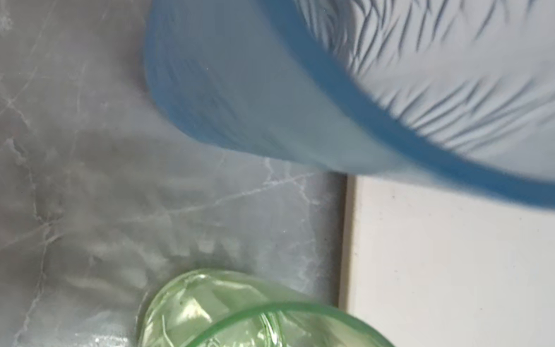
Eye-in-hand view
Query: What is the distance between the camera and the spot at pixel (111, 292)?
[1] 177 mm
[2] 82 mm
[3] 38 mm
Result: 1
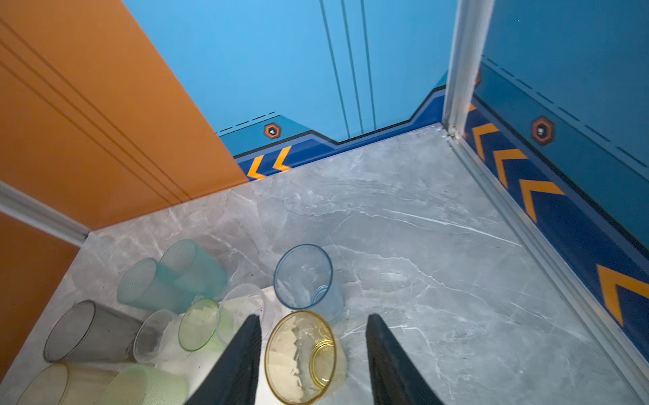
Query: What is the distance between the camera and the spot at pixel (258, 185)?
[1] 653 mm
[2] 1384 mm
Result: 1
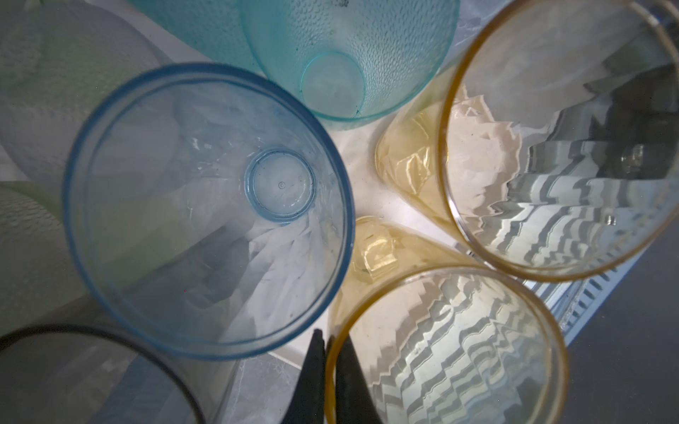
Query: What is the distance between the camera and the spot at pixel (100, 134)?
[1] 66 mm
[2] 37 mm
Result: 1
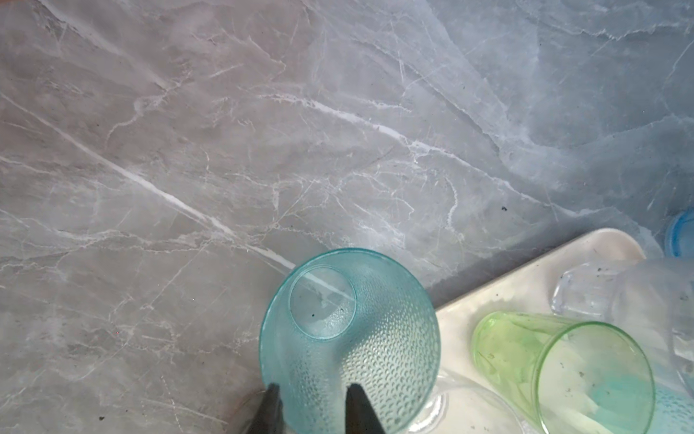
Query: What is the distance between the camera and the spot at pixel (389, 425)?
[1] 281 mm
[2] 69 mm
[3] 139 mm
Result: 3
